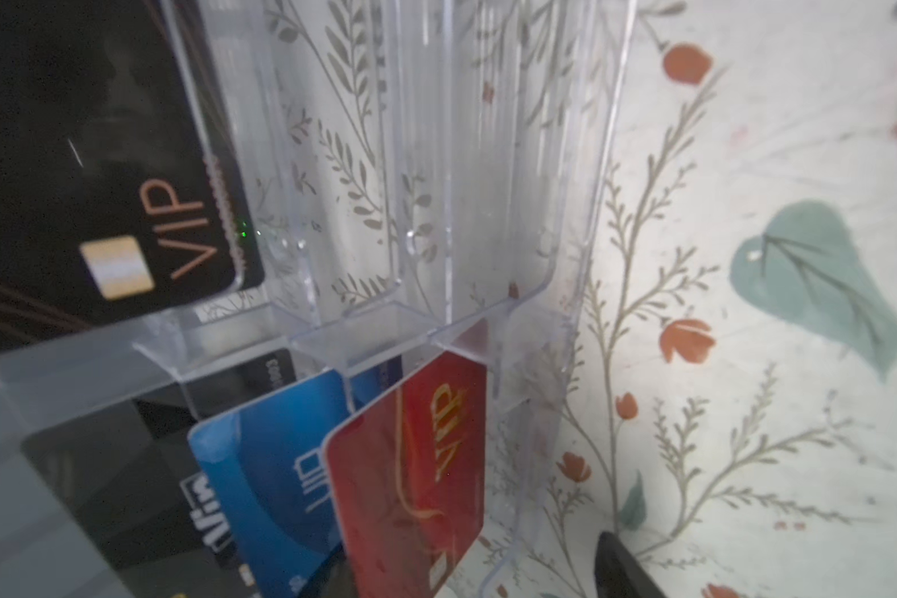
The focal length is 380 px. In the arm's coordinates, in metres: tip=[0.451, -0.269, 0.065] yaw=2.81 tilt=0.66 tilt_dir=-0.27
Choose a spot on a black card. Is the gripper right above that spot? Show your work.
Black card: at (116, 465)
Spot straight below the gripper: (558, 445)
Gap right in the image ≈ -0.066 m
Gap up in the image ≈ 0.025 m (as if seen from straight overhead; perspective puts the point's pixel below the landing spot)
Image right, in the arm's axes = (cos(yaw), sin(yaw)) = (cos(2.81), sin(2.81)) = (-0.946, 0.326)
Image up, in the arm's axes = (-sin(yaw), cos(yaw)) = (-0.326, -0.946)
Move = gap right × image right + gap up × image up = -0.066 × (-0.946, 0.326) + 0.025 × (-0.326, -0.946) = (0.054, -0.045) m
New position = tip + move = (0.451, -0.269) + (0.054, -0.045) = (0.505, -0.314) m
Distance to move = √(0.054² + (-0.045)²) = 0.070 m
Lined up (within 0.02 m)? 0.070 ≥ 0.02, so no
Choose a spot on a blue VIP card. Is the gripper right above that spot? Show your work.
Blue VIP card: at (256, 446)
Spot straight below the gripper: (558, 445)
Gap right in the image ≈ -0.045 m
Gap up in the image ≈ 0.026 m
Image right, in the arm's axes = (cos(yaw), sin(yaw)) = (cos(2.81), sin(2.81)) = (-0.946, 0.326)
Image up, in the arm's axes = (-sin(yaw), cos(yaw)) = (-0.326, -0.946)
Move = gap right × image right + gap up × image up = -0.045 × (-0.946, 0.326) + 0.026 × (-0.326, -0.946) = (0.034, -0.039) m
New position = tip + move = (0.451, -0.269) + (0.034, -0.039) = (0.485, -0.308) m
Distance to move = √(0.034² + (-0.039)²) = 0.052 m
Lined up (within 0.02 m)? 0.052 ≥ 0.02, so no
